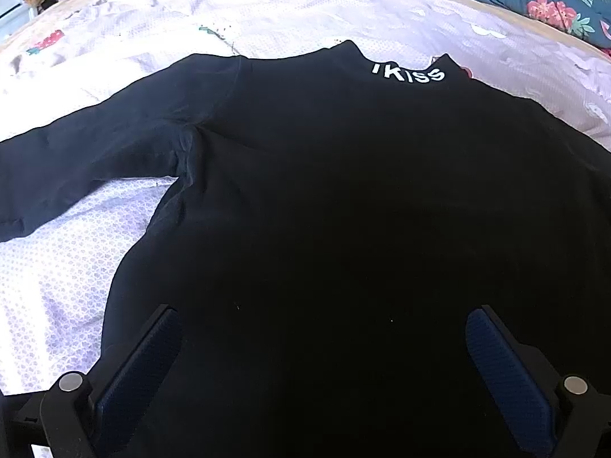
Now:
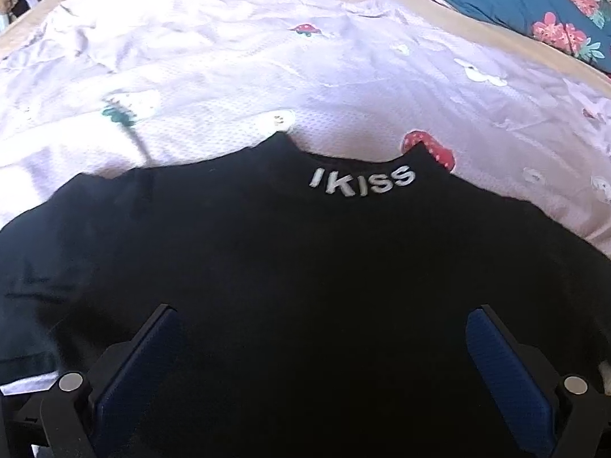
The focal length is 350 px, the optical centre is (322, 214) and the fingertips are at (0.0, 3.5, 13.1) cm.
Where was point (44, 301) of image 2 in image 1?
[172, 120]
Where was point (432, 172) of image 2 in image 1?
[457, 74]
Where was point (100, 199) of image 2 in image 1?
[213, 68]
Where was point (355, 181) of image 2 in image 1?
[403, 72]
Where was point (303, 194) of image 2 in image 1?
[366, 78]
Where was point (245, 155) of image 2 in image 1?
[323, 52]
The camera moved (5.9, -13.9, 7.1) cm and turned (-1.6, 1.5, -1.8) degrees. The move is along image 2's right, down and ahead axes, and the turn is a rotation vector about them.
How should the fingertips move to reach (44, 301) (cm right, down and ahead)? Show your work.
Match in image 1: (172, 120)
Lens distortion: too large to triangulate
Estimated depth ≈ 17.0 cm
Right of the camera ≈ -18.2 cm
Down from the camera ≈ 5.7 cm
From the fingertips = (right, down, depth) - fingertips = (-18.2, 5.7, 17.0) - (0.0, 3.5, 13.1) = (-18.2, 2.2, 3.9) cm
Would the fingertips close on that exact spot? no
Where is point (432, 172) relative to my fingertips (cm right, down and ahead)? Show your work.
Match in image 1: (457, 74)
Lens distortion: too large to triangulate
Estimated depth ≈ 30.7 cm
Right of the camera ≈ 10.1 cm
Down from the camera ≈ -3.9 cm
From the fingertips = (right, down, depth) - fingertips = (10.1, -3.9, 30.7) - (0.0, 3.5, 13.1) = (10.1, -7.4, 17.6) cm
Would the fingertips close on that exact spot? no
